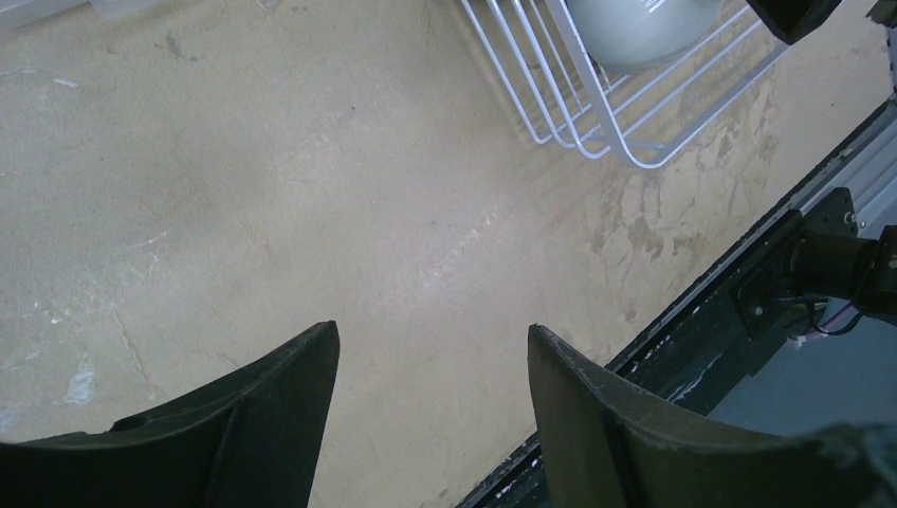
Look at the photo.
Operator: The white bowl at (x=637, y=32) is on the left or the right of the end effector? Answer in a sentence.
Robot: The white bowl at (x=637, y=32) lies to the gripper's right.
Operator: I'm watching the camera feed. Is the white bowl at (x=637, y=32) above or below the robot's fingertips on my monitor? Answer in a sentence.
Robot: The white bowl at (x=637, y=32) appears above the robot's fingertips in the image.
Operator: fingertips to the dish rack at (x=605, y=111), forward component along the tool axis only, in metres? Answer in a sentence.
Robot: The remaining forward travel before the fingers are even with the dish rack at (x=605, y=111) is 0.125 m.
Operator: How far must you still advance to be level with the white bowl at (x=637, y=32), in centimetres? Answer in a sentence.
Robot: The gripper's remaining advance to be level with the white bowl at (x=637, y=32) is 21.6 cm.
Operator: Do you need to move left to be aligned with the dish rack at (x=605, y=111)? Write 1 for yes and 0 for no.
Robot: 0
